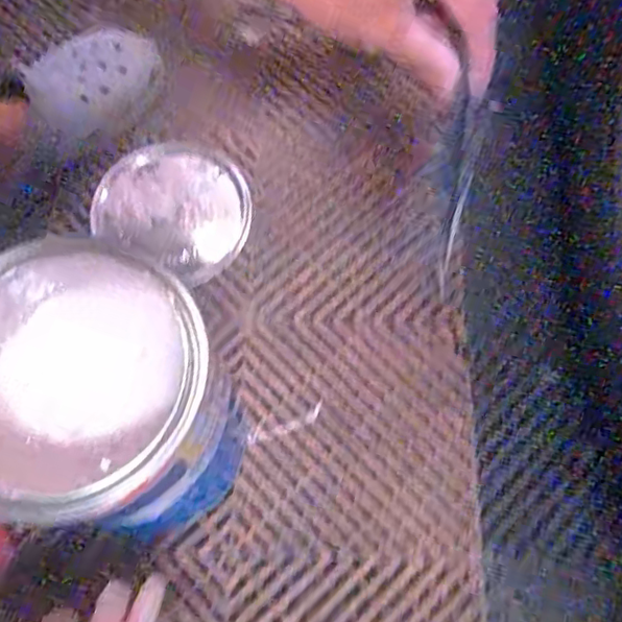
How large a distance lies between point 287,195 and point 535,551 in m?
0.389

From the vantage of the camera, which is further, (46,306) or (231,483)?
(231,483)

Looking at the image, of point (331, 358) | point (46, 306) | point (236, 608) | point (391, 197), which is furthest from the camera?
point (391, 197)

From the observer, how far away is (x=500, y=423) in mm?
535

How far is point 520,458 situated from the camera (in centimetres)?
52.3

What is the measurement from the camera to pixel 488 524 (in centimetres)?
50.5

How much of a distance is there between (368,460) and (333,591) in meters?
0.105

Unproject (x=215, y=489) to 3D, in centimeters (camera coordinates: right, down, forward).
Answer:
(-8.0, 14.9, 51.9)

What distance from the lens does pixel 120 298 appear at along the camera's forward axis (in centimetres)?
43.9

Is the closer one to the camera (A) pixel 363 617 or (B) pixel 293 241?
(A) pixel 363 617

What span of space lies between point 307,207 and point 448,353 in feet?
0.651

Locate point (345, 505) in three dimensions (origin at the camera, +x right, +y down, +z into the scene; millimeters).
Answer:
(29, 160, 512)

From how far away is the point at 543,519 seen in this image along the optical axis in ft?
1.656

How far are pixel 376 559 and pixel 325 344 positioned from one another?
185 mm

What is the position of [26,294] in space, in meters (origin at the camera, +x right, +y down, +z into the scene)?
(-0.188, -0.011, 0.412)

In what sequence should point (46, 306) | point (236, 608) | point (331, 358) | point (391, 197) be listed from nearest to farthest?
point (46, 306)
point (236, 608)
point (331, 358)
point (391, 197)

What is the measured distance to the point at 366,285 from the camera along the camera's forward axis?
0.583 m

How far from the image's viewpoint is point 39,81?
58.0 centimetres

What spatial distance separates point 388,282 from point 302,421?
0.153m

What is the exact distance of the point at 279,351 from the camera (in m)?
0.563

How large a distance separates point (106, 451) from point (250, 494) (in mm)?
152

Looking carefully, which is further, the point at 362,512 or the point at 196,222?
the point at 196,222

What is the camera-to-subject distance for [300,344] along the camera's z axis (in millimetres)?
565
